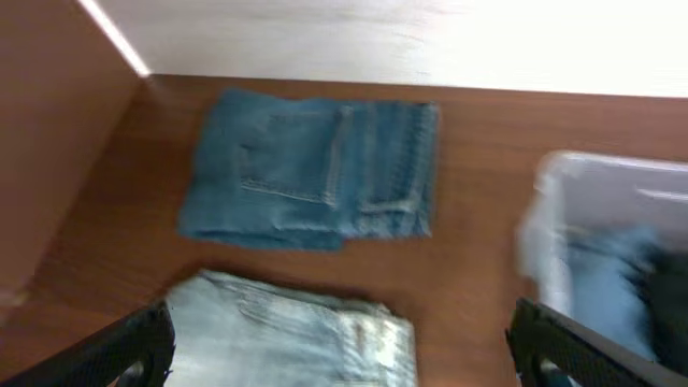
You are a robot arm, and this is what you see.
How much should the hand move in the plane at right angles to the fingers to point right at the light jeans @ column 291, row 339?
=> Left: 59 millimetres, then down: 241 millimetres.
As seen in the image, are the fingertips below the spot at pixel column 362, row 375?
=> Nope.
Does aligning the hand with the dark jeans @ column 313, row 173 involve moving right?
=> Nope.
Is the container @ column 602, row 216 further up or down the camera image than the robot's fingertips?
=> Up.
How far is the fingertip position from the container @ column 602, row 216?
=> Roughly 408 millimetres.
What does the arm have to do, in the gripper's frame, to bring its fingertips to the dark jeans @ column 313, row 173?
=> Left: 42 millimetres, then down: 107 millimetres, then forward: 356 millimetres.
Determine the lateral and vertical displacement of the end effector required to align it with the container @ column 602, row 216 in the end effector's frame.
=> Right: 287 millimetres, then down: 120 millimetres.
